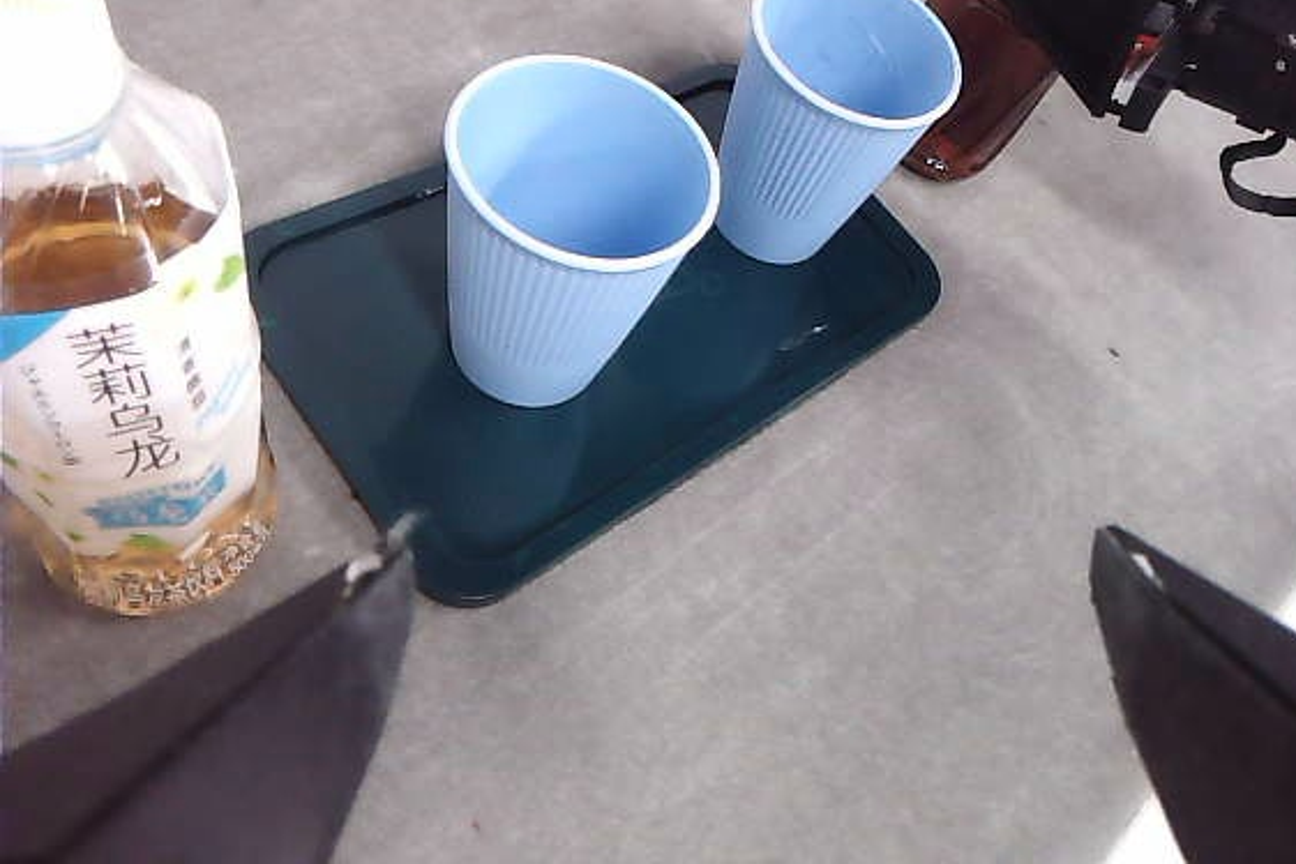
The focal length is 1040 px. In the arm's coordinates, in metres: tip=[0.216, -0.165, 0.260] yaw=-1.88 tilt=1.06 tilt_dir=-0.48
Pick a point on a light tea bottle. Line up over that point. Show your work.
Light tea bottle: pixel (104, 314)
Going straight down, the gripper lands: below the picture
Gap right in the picture ~ -0.106 m
Gap up in the picture ~ 0.068 m
Picture right, in the arm's axes = (cos(yaw), sin(yaw)) = (cos(-1.88), sin(-1.88)) = (-0.304, -0.953)
Picture up, in the arm's axes = (-sin(yaw), cos(yaw)) = (0.953, -0.304)
Move = gap right * picture right + gap up * picture up = -0.106 * (-0.304, -0.953) + 0.068 * (0.953, -0.304) = (0.097, 0.080) m
New position = tip + move = (0.216, -0.165) + (0.097, 0.080) = (0.313, -0.085) m
Length of the move = sqrt(0.097**2 + 0.080**2) = 0.126 m
Lined up before moving (within 0.02 m)? 0.126 >= 0.02, so no
